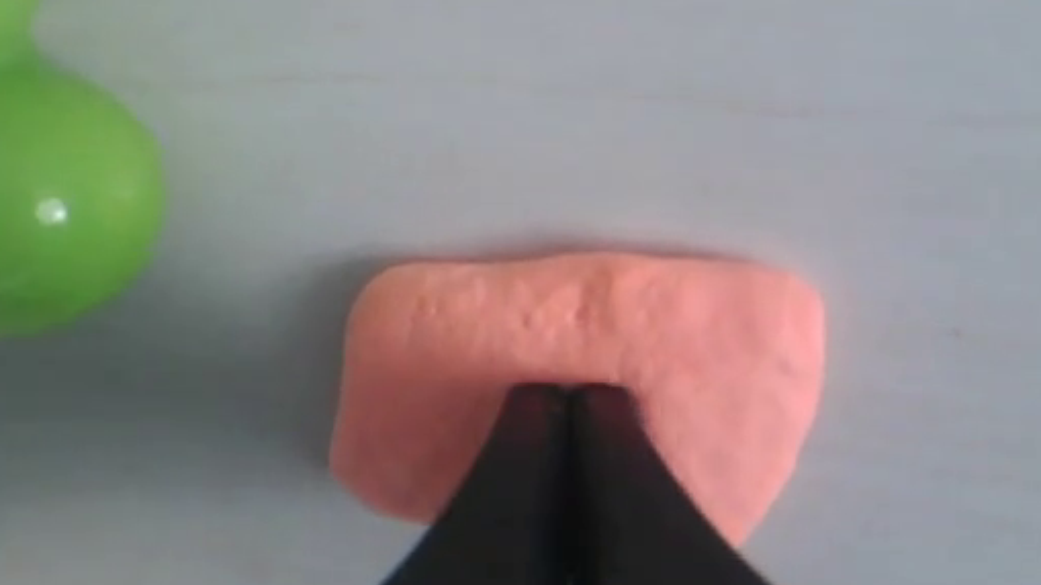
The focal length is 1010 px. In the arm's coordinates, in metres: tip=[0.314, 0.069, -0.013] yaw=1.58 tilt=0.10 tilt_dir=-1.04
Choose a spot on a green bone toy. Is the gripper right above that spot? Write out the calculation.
Green bone toy: pixel (15, 168)
Going straight down, the gripper lands at: (579, 391)
Error right in the image ≈ -0.058 m
Error up in the image ≈ 0.038 m
Image right, in the arm's axes = (cos(yaw), sin(yaw)) = (cos(1.58), sin(1.58)) = (-0.009, 1.000)
Image up, in the arm's axes = (-sin(yaw), cos(yaw)) = (-1.000, -0.009)
Move = error right × image right + error up × image up = -0.058 × (-0.009, 1.000) + 0.038 × (-1.000, -0.009) = (-0.037, -0.058) m
Target = tip + move = (0.314, 0.069) + (-0.037, -0.058) = (0.277, 0.011) m
Length of the move = √((-0.037)² + (-0.058)²) = 0.069 m
Lined up (within 0.02 m)? 0.069 ≥ 0.02, so no
